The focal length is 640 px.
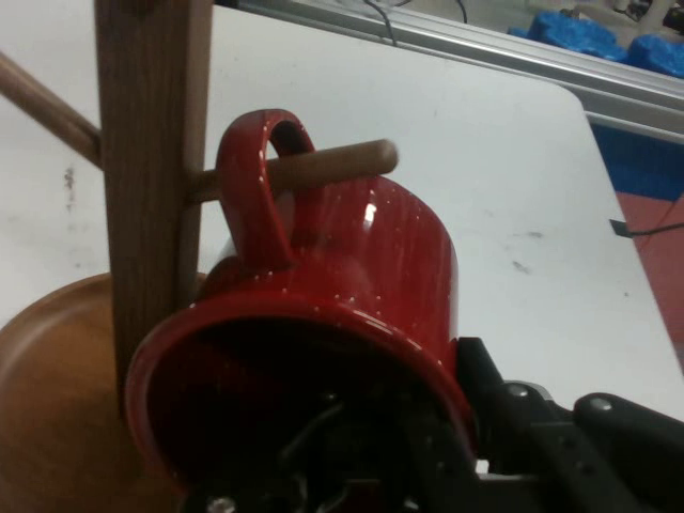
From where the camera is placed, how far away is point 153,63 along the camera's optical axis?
15.8 centimetres

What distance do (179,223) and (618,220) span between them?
1.280 ft

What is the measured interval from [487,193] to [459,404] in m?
0.358

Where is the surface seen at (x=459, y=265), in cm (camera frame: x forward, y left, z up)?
(41.8, -7.5, -0.6)

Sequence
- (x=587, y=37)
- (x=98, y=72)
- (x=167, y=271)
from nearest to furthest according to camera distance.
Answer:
(x=98, y=72), (x=167, y=271), (x=587, y=37)

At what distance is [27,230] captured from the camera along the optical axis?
0.362 metres

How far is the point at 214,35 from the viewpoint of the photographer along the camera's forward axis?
56.0cm

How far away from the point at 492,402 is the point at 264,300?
0.053 metres

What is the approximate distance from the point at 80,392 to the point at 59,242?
113 millimetres

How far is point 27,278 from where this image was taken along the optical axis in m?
0.339

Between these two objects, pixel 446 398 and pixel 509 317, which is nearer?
pixel 446 398

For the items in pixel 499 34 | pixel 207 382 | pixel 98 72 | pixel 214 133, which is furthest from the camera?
pixel 499 34

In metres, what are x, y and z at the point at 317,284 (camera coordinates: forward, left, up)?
(0.136, 0.005, -0.006)

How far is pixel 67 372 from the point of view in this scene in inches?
11.31

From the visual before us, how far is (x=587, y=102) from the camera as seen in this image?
32.89 inches

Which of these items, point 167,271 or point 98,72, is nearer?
point 98,72

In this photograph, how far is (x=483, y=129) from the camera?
543 mm

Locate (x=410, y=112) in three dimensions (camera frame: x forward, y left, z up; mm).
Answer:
(541, -57, 120)

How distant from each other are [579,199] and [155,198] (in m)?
0.392

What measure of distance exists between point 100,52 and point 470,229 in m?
0.325

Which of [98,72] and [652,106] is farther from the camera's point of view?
[652,106]

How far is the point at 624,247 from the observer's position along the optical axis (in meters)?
0.467

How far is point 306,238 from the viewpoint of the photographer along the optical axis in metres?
0.153
